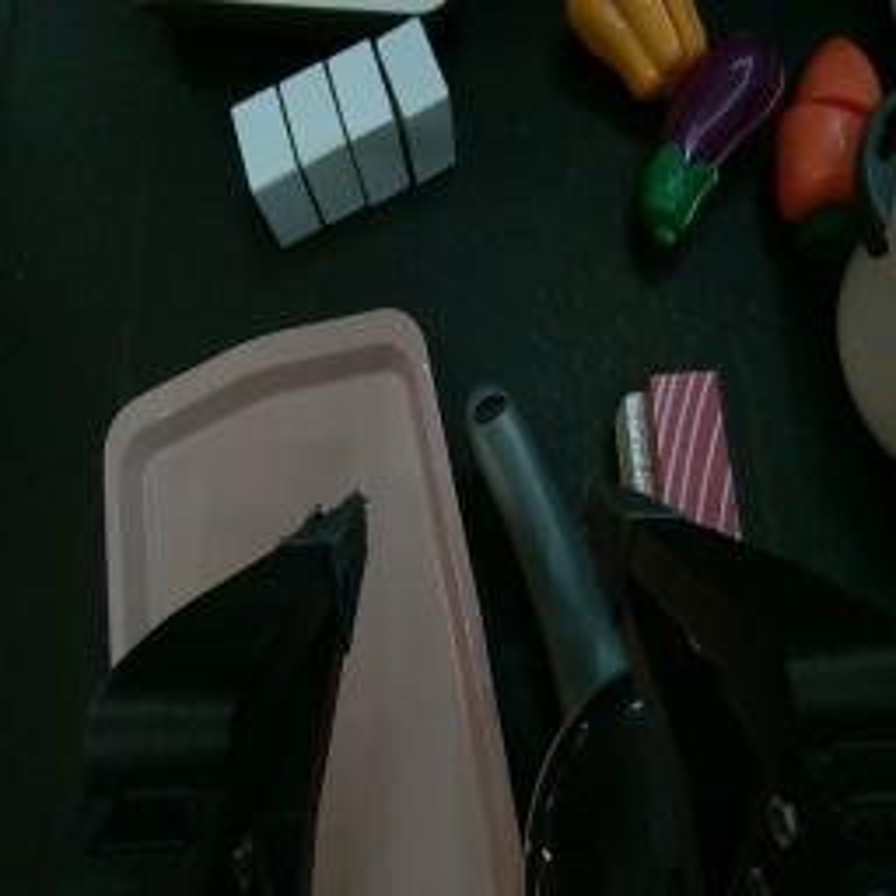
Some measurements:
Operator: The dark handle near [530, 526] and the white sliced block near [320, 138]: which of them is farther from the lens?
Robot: The white sliced block.
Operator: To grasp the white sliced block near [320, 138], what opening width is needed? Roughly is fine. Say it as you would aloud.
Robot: Twenty-one millimetres.
